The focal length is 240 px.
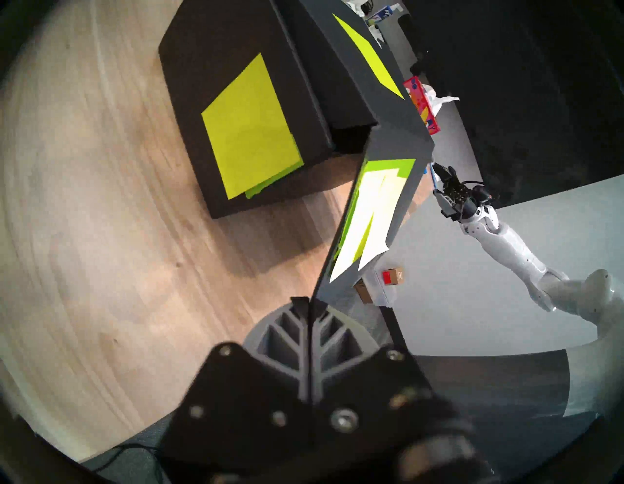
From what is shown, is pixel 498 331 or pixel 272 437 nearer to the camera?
pixel 272 437

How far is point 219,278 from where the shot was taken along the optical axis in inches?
8.96

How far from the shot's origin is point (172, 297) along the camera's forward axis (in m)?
0.19

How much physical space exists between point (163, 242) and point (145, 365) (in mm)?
102

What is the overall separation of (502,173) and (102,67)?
1434mm

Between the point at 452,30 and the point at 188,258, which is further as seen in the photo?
the point at 452,30

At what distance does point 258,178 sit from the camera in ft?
0.57

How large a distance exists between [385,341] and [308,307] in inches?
82.70

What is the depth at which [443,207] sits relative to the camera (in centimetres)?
57.2

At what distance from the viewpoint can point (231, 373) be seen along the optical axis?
0.07 meters

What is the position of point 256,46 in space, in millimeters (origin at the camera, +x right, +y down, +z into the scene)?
(-36, -130, 142)

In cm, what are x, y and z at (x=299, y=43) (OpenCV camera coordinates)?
(-0.6, -12.0, 13.0)

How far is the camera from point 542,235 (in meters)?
1.08

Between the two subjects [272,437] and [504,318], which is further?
[504,318]

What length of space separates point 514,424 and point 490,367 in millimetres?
109

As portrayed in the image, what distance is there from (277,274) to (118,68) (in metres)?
0.28

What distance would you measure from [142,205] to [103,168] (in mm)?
45

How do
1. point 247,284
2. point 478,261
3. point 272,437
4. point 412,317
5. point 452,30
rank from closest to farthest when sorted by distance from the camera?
point 272,437 → point 247,284 → point 452,30 → point 478,261 → point 412,317

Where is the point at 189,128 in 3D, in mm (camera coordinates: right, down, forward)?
(-116, -107, 212)

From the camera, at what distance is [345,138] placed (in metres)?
0.14

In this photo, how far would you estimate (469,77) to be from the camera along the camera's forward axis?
958 millimetres

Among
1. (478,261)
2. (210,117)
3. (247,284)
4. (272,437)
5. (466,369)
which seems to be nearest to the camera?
(272,437)

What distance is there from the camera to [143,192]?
0.623 ft
